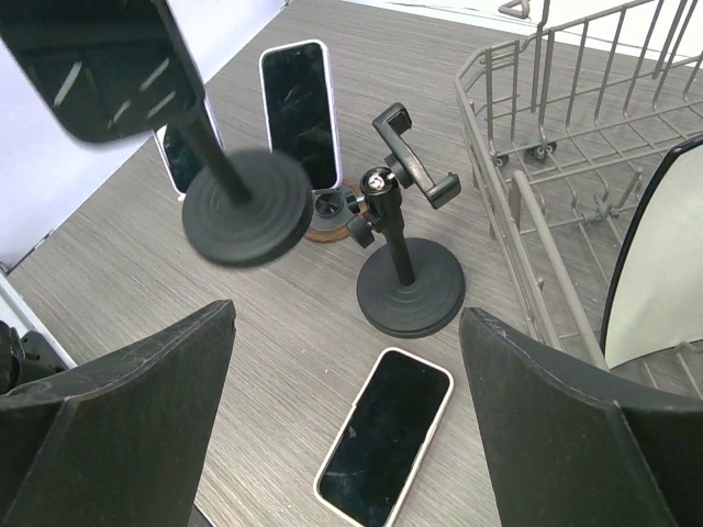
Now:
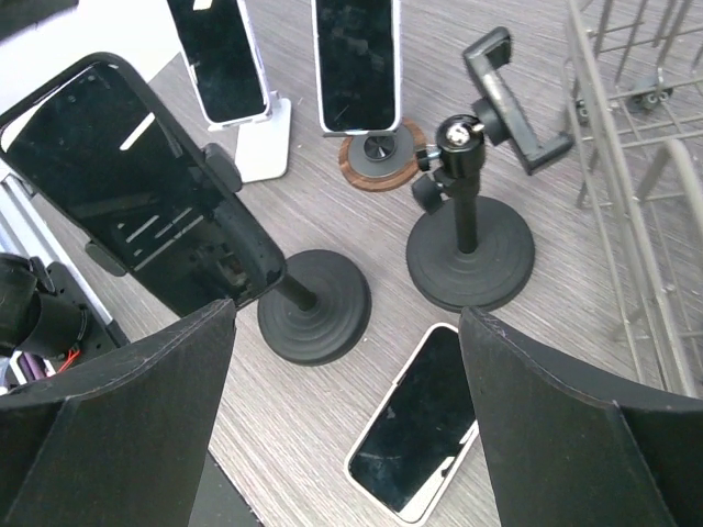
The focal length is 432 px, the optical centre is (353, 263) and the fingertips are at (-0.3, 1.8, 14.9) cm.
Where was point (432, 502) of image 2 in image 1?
[394, 510]
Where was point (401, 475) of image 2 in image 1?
[365, 489]
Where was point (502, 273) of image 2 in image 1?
[438, 300]
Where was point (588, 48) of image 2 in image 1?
[471, 115]
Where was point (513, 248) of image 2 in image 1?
[445, 278]
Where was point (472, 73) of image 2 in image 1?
[382, 136]
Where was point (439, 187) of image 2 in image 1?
[369, 225]
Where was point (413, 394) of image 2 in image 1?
[371, 413]
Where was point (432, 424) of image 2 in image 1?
[389, 437]
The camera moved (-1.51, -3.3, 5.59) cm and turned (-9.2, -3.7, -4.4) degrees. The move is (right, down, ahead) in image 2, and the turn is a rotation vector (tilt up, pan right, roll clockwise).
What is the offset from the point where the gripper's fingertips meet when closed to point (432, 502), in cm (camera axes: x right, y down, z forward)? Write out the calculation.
Match in image 1: (394, 510)
Lens distortion: small
Without the rotation = (394, 510) rotated by (9.2, 3.7, 4.4) degrees = (403, 430)
Disparity in y = 430 − 502 = -72 px
Pixels from centre = 430 − 263 = 167 px
Depth = (focal length × move down − pixels from centre × move ahead) / disparity = (432 × (-3.3) − 167 × 5.59) / (-72) = (-1425.6 − 933.53) / (-72) = -2359.13 / (-72) = 32.8 cm
Right of the camera ≈ 6.1 cm
Down from the camera ≈ 18.4 cm
From the fingertips = (right, down, depth) − fingertips = (6.1, 18.4, 32.8) − (-0.3, 1.8, 14.9) = (6.4, 16.6, 17.9) cm
Between the fingers? no
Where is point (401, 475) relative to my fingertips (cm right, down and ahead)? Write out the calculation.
Match in image 1: (365, 489)
Lens distortion: small
Without the rotation = (365, 489) rotated by (9.2, 3.7, 4.4) degrees = (378, 409)
Disparity in y = 409 − 475 = -66 px
Pixels from centre = 409 − 263 = 146 px
Depth = (focal length × move down − pixels from centre × move ahead) / disparity = (432 × (-3.3) − 146 × 5.59) / (-66) = (-1425.6 − 816.14) / (-66) = -2241.74 / (-66) = 34.0 cm
Right of the camera ≈ 3.9 cm
Down from the camera ≈ 17.0 cm
From the fingertips = (right, down, depth) − fingertips = (3.9, 17.0, 34.0) − (-0.3, 1.8, 14.9) = (4.2, 15.2, 19.1) cm
Between the fingers? no
